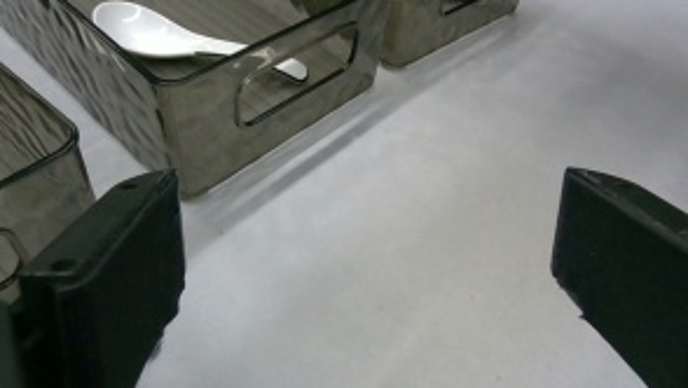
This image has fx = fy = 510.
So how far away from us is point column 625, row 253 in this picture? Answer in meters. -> 0.081
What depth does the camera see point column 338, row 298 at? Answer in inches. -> 9.0
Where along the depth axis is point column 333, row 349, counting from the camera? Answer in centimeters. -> 21.4
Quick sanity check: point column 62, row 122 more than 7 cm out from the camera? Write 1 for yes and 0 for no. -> 1
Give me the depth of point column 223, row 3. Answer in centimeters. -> 36.5
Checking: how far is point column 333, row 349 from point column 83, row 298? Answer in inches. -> 6.4
